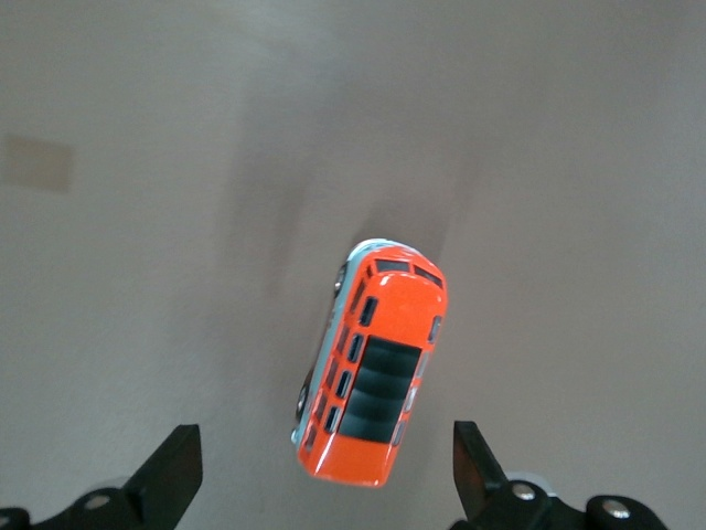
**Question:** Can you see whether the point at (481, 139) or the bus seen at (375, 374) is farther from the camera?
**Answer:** The point at (481, 139).

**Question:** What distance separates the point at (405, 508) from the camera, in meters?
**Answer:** Approx. 0.269 meters.

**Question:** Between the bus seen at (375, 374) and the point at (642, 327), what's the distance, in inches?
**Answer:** Approx. 8.0 inches.

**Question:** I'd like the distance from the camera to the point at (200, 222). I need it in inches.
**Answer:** Approx. 8.6 inches.

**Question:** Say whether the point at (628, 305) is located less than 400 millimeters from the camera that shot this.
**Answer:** Yes.

